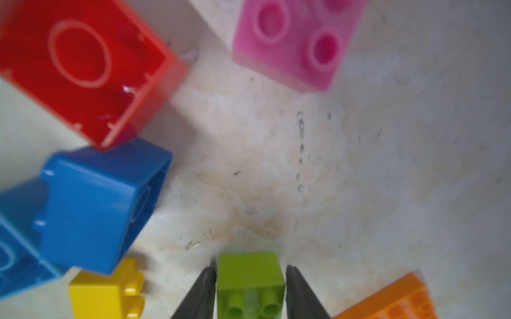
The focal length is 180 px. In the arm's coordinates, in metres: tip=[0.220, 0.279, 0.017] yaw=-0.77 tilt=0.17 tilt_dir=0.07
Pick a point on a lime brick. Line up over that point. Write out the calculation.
Lime brick: pixel (250, 278)
Spot straight below the gripper: (253, 271)
Gap right in the picture ≈ -0.002 m
Gap up in the picture ≈ 0.009 m (measured in the arm's xy plane; from this camera angle, the point appears below the landing spot)
Picture right, in the arm's axes = (cos(yaw), sin(yaw)) = (cos(-0.77), sin(-0.77)) = (0.718, -0.696)
Picture up, in the arm's axes = (-sin(yaw), cos(yaw)) = (0.696, 0.718)
Move = gap right × picture right + gap up × picture up = -0.002 × (0.718, -0.696) + 0.009 × (0.696, 0.718) = (0.005, 0.008) m
Target = tip + move = (0.220, 0.279) + (0.005, 0.008) = (0.225, 0.287) m
Distance to move = √(0.005² + 0.008²) = 0.009 m
Lined up before the move (within 0.02 m)? 0.009 < 0.02, so yes
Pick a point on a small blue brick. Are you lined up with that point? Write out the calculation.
Small blue brick: pixel (96, 204)
Spot straight below the gripper: (253, 271)
Gap right in the picture ≈ -0.045 m
Gap up in the picture ≈ 0.055 m
Picture right, in the arm's axes = (cos(yaw), sin(yaw)) = (cos(-0.77), sin(-0.77)) = (0.718, -0.696)
Picture up, in the arm's axes = (-sin(yaw), cos(yaw)) = (0.696, 0.718)
Move = gap right × picture right + gap up × picture up = -0.045 × (0.718, -0.696) + 0.055 × (0.696, 0.718) = (0.006, 0.071) m
Target = tip + move = (0.220, 0.279) + (0.006, 0.071) = (0.226, 0.350) m
Distance to move = √(0.006² + 0.071²) = 0.071 m
Lined up (within 0.02 m)? 0.071 ≥ 0.02, so no
